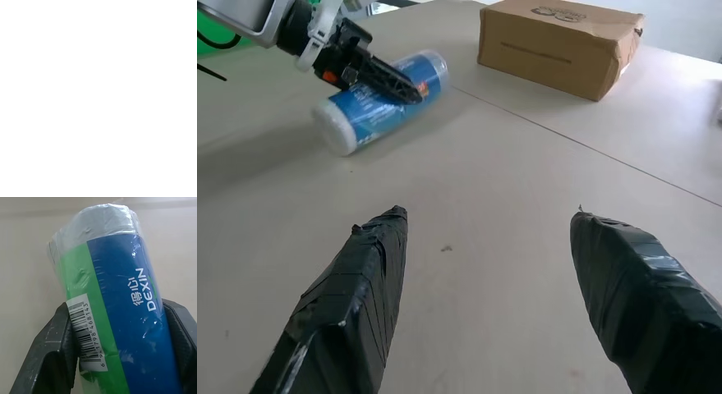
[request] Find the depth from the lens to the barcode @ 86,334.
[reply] 0.070 metres.
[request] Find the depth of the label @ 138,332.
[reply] 0.063 metres.
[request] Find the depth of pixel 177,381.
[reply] 0.062 metres.
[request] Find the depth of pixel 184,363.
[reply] 0.062 metres.
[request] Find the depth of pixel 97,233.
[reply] 0.073 metres.
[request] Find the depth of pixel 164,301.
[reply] 0.081 metres.
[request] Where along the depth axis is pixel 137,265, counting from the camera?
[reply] 0.069 metres.
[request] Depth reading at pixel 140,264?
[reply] 0.070 metres.
